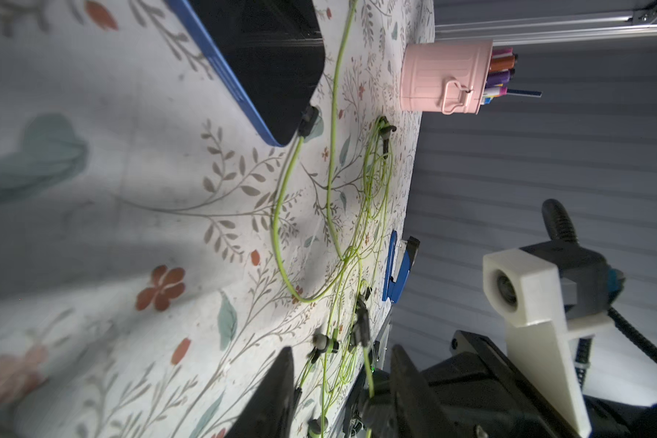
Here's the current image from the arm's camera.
Image vertical correction to aim the gripper at the blue-edged phone = Up.
the blue-edged phone L-R distance from jaws = 3.4 cm left.
the blue-edged phone depth along approach from the jaw tips = 6.0 cm.
